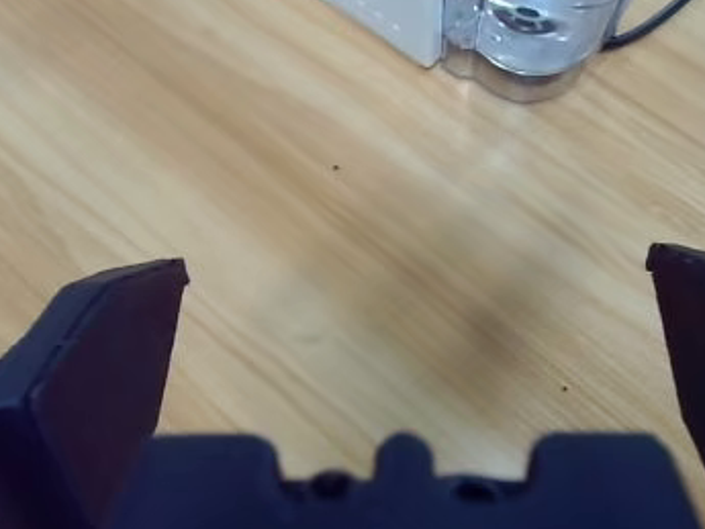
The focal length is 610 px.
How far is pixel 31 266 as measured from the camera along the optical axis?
326mm

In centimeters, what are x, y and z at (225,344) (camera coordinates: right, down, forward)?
(-6.2, 3.9, 30.2)

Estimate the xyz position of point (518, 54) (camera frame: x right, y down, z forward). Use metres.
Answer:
(0.079, -0.100, 0.289)

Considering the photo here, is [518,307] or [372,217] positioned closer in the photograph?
[518,307]

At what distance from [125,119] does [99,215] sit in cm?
5.6

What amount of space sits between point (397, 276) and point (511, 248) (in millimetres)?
59

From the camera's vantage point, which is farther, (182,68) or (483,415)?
(182,68)

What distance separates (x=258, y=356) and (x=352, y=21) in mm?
193

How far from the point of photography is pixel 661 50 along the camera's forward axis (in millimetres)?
320

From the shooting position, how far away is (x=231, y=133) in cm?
33.5

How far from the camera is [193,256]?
31.7 cm

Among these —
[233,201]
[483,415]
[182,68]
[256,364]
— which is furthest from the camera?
[182,68]

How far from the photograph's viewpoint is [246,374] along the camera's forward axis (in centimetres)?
29.6

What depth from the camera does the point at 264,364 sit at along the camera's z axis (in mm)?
297

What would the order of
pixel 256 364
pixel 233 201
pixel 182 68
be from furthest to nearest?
pixel 182 68 > pixel 233 201 > pixel 256 364

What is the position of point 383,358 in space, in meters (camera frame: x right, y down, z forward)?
(0.015, 0.045, 0.290)

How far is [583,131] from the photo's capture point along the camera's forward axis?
312 millimetres

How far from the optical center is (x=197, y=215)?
32.4 centimetres

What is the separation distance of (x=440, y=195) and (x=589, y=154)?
0.263ft

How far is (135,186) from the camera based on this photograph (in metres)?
0.332

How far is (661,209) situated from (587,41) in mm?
90

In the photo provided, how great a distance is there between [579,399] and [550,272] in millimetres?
63

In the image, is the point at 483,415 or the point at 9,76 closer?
the point at 483,415
